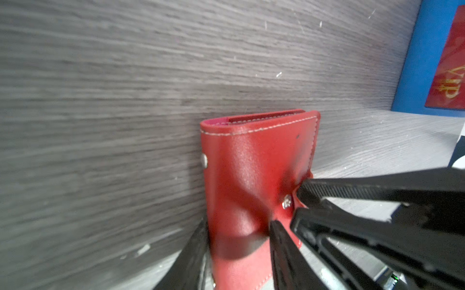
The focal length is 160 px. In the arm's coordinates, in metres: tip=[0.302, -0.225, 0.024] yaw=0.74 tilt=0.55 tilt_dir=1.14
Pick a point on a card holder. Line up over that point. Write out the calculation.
Card holder: pixel (251, 163)
Where the gripper would land: (234, 232)
Offset right in the image ≈ 0.001 m
Offset up in the image ≈ 0.047 m
Image right, in the arm's axes = (cos(yaw), sin(yaw)) = (cos(0.74), sin(0.74)) = (0.738, 0.674)
Image up, in the arm's axes = (-sin(yaw), cos(yaw)) = (-0.674, 0.738)
Move = offset right · image right + offset up · image up = 0.001 · (0.738, 0.674) + 0.047 · (-0.674, 0.738) = (-0.031, 0.035) m
New position = tip + move = (0.302, -0.225) + (-0.031, 0.035) = (0.271, -0.190) m
Distance to move = √((-0.031)² + 0.035²) = 0.047 m
Already lined up (within 0.02 m)? 0.047 ≥ 0.02, so no
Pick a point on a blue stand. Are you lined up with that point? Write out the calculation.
Blue stand: pixel (412, 62)
Where the gripper would land: (234, 232)
Offset right in the image ≈ 0.201 m
Offset up in the image ≈ 0.101 m
Image right, in the arm's axes = (cos(yaw), sin(yaw)) = (cos(0.74), sin(0.74)) = (0.738, 0.674)
Image up, in the arm's axes = (-sin(yaw), cos(yaw)) = (-0.674, 0.738)
Move = offset right · image right + offset up · image up = 0.201 · (0.738, 0.674) + 0.101 · (-0.674, 0.738) = (0.080, 0.210) m
New position = tip + move = (0.302, -0.225) + (0.080, 0.210) = (0.382, -0.015) m
Distance to move = √(0.080² + 0.210²) = 0.225 m
Lined up (within 0.02 m)? 0.225 ≥ 0.02, so no
